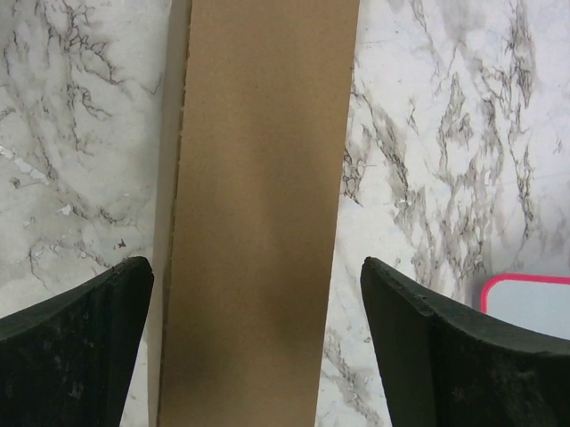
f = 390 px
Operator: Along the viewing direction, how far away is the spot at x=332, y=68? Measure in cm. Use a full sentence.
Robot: The spot at x=332, y=68 has a depth from the camera of 13.9 centimetres.
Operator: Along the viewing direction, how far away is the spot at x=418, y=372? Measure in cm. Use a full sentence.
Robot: The spot at x=418, y=372 has a depth from the camera of 9.3 centimetres.
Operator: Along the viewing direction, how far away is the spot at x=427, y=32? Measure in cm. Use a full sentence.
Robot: The spot at x=427, y=32 has a depth from the camera of 36.9 centimetres.
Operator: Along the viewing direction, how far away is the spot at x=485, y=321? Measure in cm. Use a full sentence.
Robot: The spot at x=485, y=321 has a depth from the camera of 8.5 centimetres.
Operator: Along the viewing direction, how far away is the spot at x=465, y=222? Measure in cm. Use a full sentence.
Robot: The spot at x=465, y=222 has a depth from the camera of 40.6 centimetres.
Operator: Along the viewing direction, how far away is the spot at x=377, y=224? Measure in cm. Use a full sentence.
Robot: The spot at x=377, y=224 has a depth from the camera of 36.8 centimetres.
